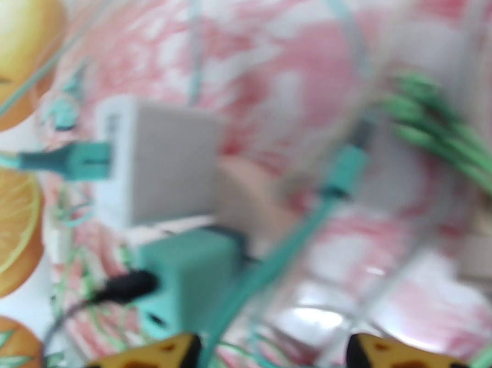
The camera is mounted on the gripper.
[request] After exchanging the two side halves of this picture, would the left half contain the black lead at (124, 288)?
[reply] No
[request] If the photo is revealed on screen with an upward wipe, which of the white block plug at (161, 162) or the black lead at (124, 288) shows up first?
[reply] The black lead
[request] Which direction, left or right, do you sweep the black lead at (124, 288) to get it closer to the gripper, as the camera sees it?
[reply] Right
[request] Would you agree or disagree with calling it a mistake to say the white block plug at (161, 162) is left of the gripper from the camera's view?
[reply] Disagree
[request] A scan reads the image's pixels row by row starting from the bottom. Which does it reach first, the white block plug at (161, 162) or the black lead at (124, 288)?
[reply] The black lead
[request] Suppose a robot must pull the white block plug at (161, 162), not push it, so it lines up with the image centre. Which side of the white block plug at (161, 162) should the gripper hold, right or left?
[reply] Right
